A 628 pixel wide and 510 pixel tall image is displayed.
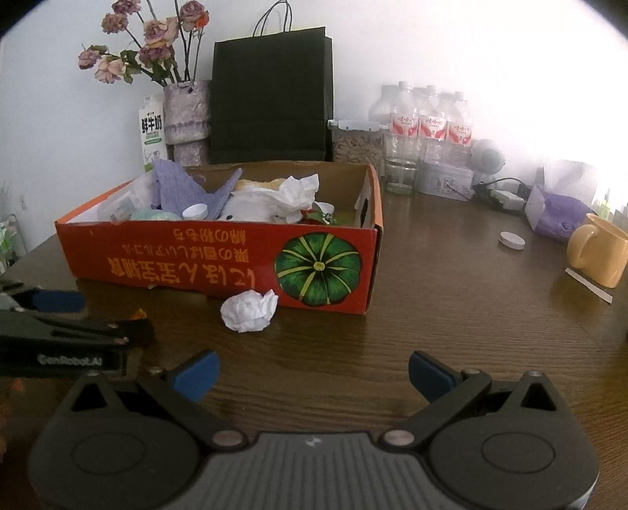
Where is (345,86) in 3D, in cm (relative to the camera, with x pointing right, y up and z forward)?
(6.8, 44.2, 54.9)

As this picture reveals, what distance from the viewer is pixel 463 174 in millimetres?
482

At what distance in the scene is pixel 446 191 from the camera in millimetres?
506

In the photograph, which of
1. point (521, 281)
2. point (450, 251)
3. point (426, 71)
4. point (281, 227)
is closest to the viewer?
point (281, 227)

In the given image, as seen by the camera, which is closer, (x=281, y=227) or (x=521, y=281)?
(x=281, y=227)

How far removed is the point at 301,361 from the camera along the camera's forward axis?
18.5cm

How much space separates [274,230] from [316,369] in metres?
0.09

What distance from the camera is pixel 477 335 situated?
20.1 centimetres

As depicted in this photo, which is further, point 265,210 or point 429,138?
point 429,138

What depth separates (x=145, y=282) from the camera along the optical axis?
0.770ft

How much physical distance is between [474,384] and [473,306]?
181mm

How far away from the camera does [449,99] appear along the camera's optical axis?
495mm

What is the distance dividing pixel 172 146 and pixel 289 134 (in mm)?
328

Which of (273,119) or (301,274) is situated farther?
(273,119)

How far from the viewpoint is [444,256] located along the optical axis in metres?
0.31

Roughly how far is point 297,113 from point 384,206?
0.26 meters

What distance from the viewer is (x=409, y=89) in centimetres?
49.4

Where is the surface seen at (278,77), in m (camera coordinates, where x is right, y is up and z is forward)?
(-0.072, 0.403, 0.468)

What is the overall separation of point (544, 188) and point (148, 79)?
39.44 inches

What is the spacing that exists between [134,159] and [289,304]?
84.8 cm

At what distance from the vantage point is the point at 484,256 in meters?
0.31

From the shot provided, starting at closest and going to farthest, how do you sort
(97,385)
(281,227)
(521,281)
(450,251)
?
(97,385) < (281,227) < (521,281) < (450,251)

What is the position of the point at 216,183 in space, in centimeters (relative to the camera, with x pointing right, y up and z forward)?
(-15.0, 15.1, 40.9)
